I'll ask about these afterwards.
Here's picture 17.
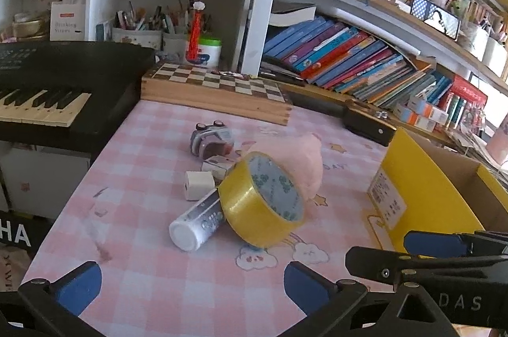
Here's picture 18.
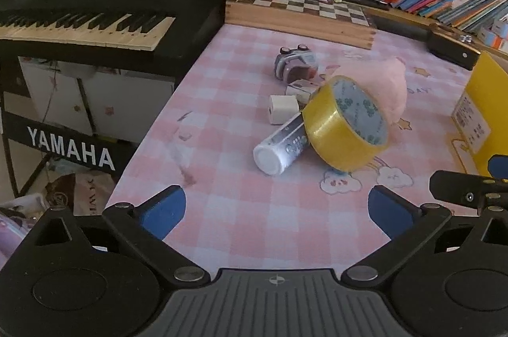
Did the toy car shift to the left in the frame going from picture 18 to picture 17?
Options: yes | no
yes
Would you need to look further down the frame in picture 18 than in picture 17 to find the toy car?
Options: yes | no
no
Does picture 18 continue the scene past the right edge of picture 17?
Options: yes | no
no
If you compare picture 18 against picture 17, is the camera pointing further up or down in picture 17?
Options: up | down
up
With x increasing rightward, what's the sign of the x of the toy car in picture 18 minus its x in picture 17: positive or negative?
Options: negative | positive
positive
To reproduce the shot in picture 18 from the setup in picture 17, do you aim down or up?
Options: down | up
down
